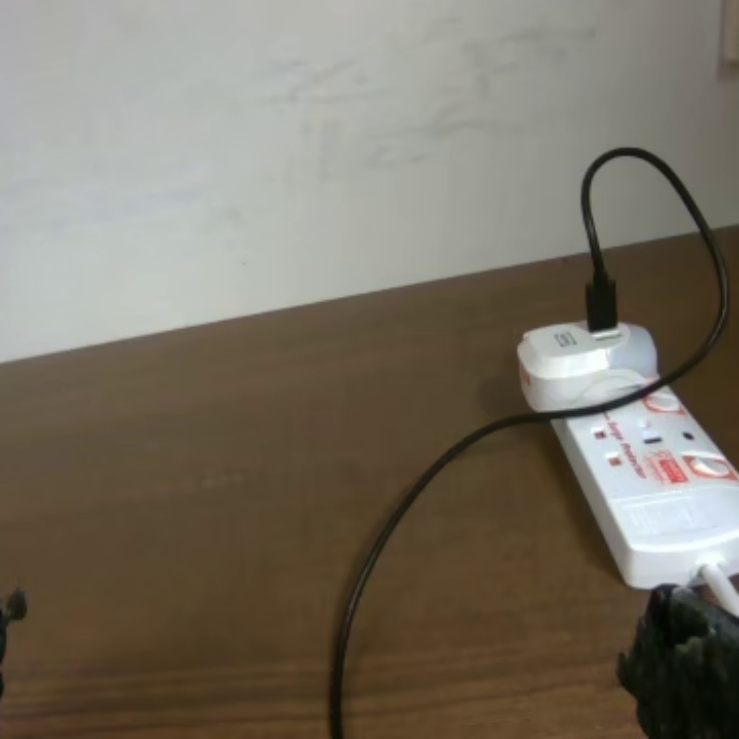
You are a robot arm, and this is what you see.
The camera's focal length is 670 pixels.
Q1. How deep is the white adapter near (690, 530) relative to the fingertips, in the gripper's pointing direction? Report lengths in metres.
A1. about 0.156 m

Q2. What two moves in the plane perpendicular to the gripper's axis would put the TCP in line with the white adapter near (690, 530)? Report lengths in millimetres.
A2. right: 153 mm, down: 108 mm

